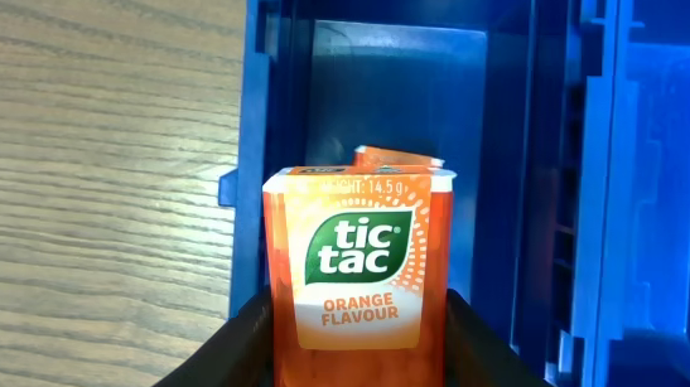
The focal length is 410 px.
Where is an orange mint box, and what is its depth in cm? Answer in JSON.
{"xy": [357, 218], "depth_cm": 7.4}
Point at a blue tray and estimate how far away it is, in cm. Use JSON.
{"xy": [543, 58], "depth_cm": 13.3}
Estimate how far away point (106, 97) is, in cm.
18.6
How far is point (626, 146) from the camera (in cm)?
10.5
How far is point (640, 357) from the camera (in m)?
0.178
